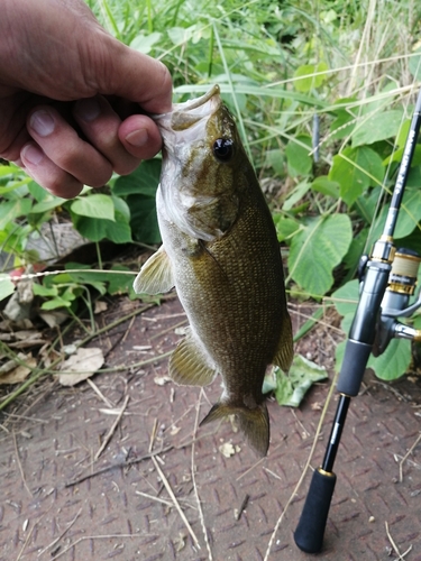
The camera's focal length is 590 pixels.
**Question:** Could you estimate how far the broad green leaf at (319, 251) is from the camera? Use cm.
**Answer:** about 74.9 cm

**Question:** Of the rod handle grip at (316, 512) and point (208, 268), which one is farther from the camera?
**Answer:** the rod handle grip at (316, 512)

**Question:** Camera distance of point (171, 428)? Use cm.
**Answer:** about 71.7 cm

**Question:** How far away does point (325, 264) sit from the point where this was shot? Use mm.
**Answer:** about 737 mm

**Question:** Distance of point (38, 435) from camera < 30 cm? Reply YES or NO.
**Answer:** NO

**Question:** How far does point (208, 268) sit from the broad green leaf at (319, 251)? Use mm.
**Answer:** about 318 mm

